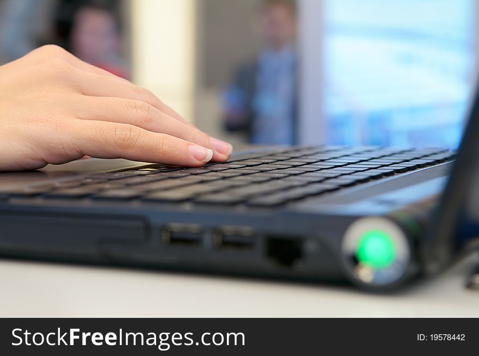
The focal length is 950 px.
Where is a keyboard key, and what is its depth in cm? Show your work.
Position in the image: (71, 192)
Edge pixels: (42, 195), (99, 189)
Size in pixels = sqrt((99 - 42)^2 + (195 - 189)^2) = 57 px
True size ≈ 2.0 cm
Distance = focal length * true size / size in pixels = 950 * 2.0 / 57 = 33.3 cm
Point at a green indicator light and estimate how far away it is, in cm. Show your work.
Position in the image: (376, 249)
Edge pixels: (361, 237), (392, 263)
Size in pixels = sqrt((392 - 361)^2 + (263 - 237)^2) = 40 px
True size ≈ 1.2 cm
Distance = focal length * true size / size in pixels = 950 * 1.2 / 40 = 28.5 cm
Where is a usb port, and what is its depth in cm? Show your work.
Position in the image: (234, 238)
Edge pixels: (213, 237), (253, 238)
Size in pixels = sqrt((253 - 213)^2 + (238 - 237)^2) = 40 px
True size ≈ 1.3 cm
Distance = focal length * true size / size in pixels = 950 * 1.3 / 40 = 30.9 cm
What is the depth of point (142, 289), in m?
0.304
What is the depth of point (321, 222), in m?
0.290
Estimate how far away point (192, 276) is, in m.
0.316
